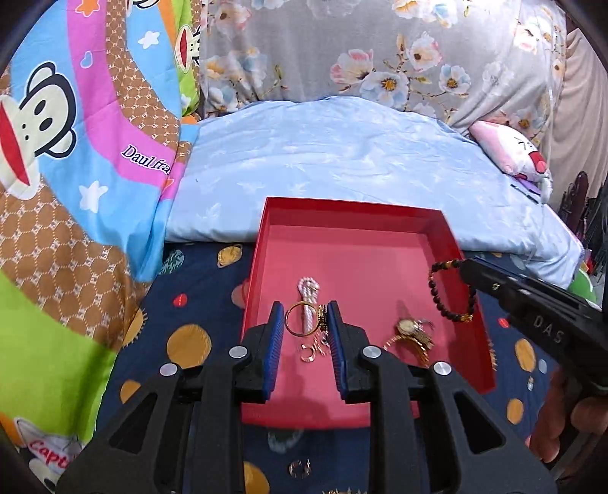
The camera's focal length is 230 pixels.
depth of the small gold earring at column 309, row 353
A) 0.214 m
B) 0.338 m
A
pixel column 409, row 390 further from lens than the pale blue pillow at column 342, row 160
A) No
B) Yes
A
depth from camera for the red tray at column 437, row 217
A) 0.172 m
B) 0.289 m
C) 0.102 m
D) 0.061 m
B
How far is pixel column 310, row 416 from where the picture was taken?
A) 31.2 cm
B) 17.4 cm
B
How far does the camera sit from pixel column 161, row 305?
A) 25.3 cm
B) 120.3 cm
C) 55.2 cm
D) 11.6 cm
A
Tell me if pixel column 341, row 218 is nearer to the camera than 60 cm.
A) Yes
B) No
A
